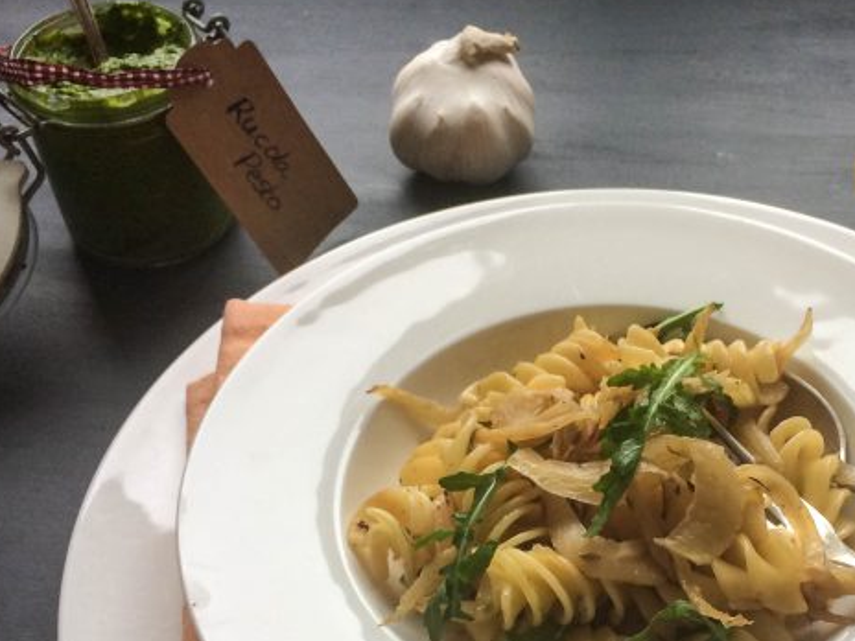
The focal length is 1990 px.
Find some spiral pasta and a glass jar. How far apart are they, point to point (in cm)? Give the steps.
Spiral pasta: pixel (614, 516), depth ≈ 58.0 cm
Glass jar: pixel (118, 140), depth ≈ 68.6 cm
Gap across the image ≈ 21.4 cm
Depth gap = 68.6 − 58.0 = 10.6 cm
Distance = √(gap across the image² + depth gap²) = √(21.4² + 10.6²) = 23.9 cm
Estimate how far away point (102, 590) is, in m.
0.586
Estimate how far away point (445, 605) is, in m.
0.561
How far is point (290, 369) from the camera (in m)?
0.612
